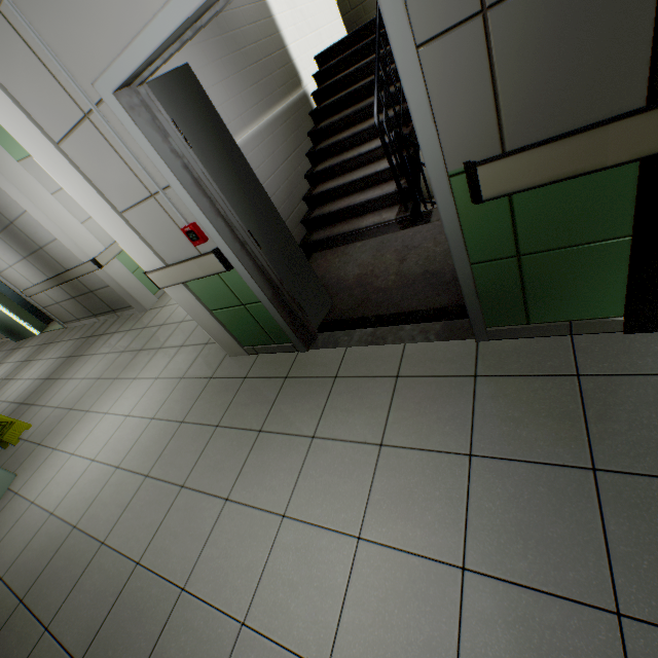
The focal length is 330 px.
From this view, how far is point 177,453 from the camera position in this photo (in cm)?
277

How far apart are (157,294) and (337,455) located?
17.4 ft

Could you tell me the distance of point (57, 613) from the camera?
2199mm

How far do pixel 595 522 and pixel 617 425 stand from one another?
1.51 feet

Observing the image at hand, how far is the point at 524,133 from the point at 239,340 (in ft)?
8.83

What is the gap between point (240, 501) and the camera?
7.06ft

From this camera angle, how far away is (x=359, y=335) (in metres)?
2.76

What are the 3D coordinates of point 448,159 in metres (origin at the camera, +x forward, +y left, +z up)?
(1.45, -0.53, 0.74)

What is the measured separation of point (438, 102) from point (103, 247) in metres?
5.76

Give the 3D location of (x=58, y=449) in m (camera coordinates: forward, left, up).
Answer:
(3.79, 3.12, -1.39)

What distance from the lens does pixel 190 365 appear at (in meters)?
3.74

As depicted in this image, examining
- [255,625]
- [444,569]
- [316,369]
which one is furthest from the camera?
[316,369]

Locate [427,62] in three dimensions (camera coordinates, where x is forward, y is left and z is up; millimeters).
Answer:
(1229, -367, 996)

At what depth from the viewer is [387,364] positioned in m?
2.39

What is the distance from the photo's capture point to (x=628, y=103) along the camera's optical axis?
3.73ft

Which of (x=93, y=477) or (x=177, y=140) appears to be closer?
(x=177, y=140)

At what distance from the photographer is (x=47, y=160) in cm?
221

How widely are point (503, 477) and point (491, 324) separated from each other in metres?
0.90

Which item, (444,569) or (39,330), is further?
(39,330)

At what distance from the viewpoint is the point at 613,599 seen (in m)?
1.15

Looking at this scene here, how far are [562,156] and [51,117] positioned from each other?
8.93 feet

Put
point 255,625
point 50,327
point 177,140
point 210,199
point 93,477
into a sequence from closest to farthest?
1. point 255,625
2. point 177,140
3. point 210,199
4. point 93,477
5. point 50,327

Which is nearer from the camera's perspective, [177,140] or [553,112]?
[553,112]
